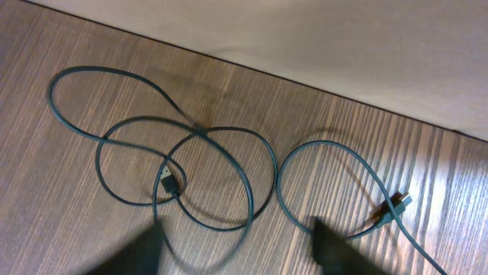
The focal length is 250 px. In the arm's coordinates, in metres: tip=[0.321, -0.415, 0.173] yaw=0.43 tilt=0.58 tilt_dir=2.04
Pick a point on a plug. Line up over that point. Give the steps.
Plug: pixel (168, 180)
Spot straight below the gripper: (245, 193)
Gap right in the image ≈ -0.086 m
Gap up in the image ≈ 0.013 m
Image right, in the arm's axes = (cos(yaw), sin(yaw)) = (cos(0.43), sin(0.43)) = (0.909, 0.417)
Image up, in the arm's axes = (-sin(yaw), cos(yaw)) = (-0.417, 0.909)
Move = gap right × image right + gap up × image up = -0.086 × (0.909, 0.417) + 0.013 × (-0.417, 0.909) = (-0.084, -0.024) m
New position = tip + move = (0.321, -0.415) + (-0.084, -0.024) = (0.237, -0.439) m
Length of the move = √((-0.084)² + (-0.024)²) = 0.087 m
Lined up to begin with (within 0.02 m)? 0.087 ≥ 0.02, so no
